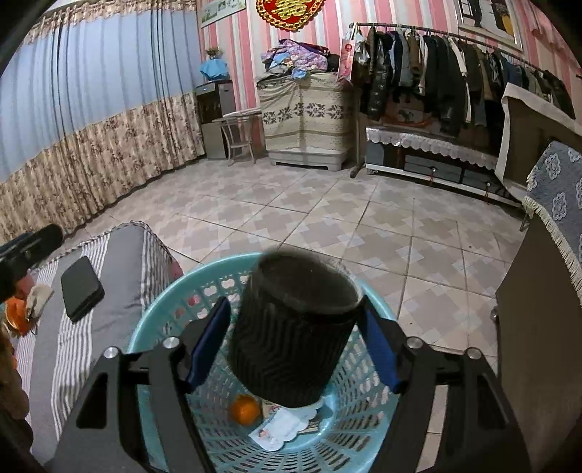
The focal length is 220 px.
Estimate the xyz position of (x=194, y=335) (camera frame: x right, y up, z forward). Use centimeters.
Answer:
(-3.8, -3.8, 7.6)

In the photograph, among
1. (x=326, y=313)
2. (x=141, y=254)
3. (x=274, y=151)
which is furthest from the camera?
(x=274, y=151)

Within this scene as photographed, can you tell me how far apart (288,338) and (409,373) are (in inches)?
1.84

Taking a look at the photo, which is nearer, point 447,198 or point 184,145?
point 447,198

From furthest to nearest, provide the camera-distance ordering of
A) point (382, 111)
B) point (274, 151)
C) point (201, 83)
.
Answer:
point (201, 83) → point (274, 151) → point (382, 111)

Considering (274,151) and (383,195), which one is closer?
(383,195)

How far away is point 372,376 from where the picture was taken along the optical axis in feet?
0.596

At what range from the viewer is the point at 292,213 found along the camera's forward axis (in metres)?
1.312

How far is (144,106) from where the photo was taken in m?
1.780

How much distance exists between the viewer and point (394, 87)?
117.6 cm

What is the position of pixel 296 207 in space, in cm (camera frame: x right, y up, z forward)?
(2.8, 19.4, 137.3)

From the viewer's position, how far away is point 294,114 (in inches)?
65.81

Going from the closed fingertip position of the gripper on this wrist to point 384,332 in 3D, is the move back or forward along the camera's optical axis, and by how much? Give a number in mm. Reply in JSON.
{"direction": "back", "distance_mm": 52}

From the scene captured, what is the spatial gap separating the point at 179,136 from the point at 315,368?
2.961 m

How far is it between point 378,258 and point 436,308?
0.349 m

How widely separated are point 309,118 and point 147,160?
1879mm

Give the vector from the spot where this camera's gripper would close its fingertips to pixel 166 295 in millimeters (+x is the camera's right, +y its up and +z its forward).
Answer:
(-132, -23, 72)

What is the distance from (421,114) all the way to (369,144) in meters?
0.614

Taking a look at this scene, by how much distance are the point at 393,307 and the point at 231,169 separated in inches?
78.79

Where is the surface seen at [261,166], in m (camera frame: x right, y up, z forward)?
(-0.301, 0.705, 2.109)

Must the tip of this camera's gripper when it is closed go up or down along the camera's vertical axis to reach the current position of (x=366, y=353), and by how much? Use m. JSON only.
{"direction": "down", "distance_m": 0.082}

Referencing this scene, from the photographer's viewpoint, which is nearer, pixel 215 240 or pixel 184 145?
pixel 215 240

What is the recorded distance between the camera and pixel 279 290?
0.085 metres

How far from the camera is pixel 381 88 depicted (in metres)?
1.187

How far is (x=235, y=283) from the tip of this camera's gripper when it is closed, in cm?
14.0

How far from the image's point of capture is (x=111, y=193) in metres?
1.804

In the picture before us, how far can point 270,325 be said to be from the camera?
82mm
